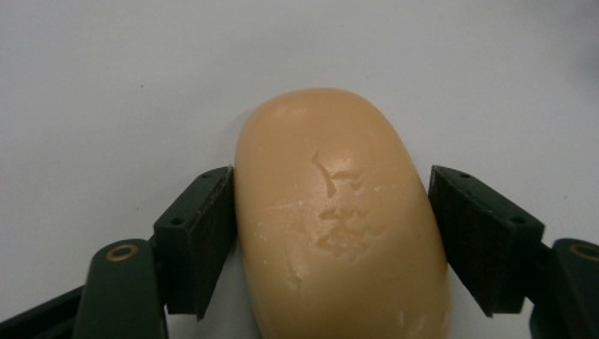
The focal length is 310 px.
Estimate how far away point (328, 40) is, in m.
0.14
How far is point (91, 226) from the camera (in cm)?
10.3
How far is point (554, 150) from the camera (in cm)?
12.3
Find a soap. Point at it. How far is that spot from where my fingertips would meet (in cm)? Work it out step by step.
Where the fingertips would meet: pixel (325, 190), depth ≈ 11.4 cm
Soap: pixel (346, 263), depth ≈ 6.9 cm
Ahead = object depth − fingertip depth = 6.9 − 11.4 = -4.5 cm
Right of the fingertips ≈ 0.1 cm
Down from the fingertips ≈ 1.4 cm
Straight-line distance = √(ahead² + right² + down²) = √((-4.5)² + 0.1² + 1.4²) = 4.7 cm
